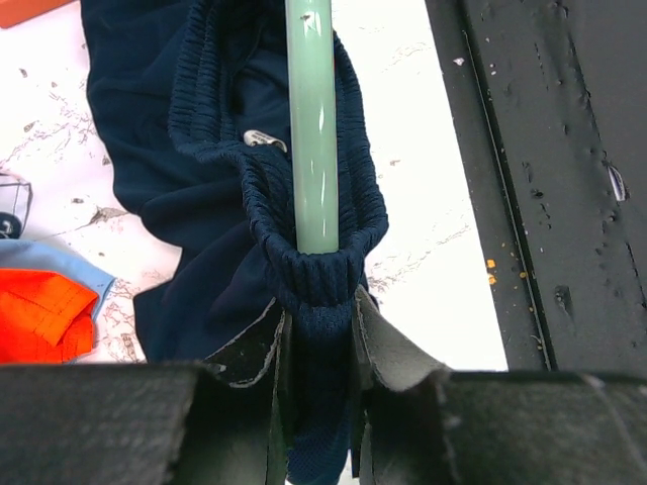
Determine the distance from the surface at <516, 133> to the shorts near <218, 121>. 20.3 centimetres.
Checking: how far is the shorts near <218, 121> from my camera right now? 21.9 centimetres.
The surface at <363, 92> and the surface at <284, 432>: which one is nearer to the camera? The surface at <284, 432>.
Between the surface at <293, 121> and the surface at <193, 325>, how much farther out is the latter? 13.3 centimetres.
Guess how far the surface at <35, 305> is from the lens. 31.5 centimetres.
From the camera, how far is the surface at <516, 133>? 27.9 centimetres.
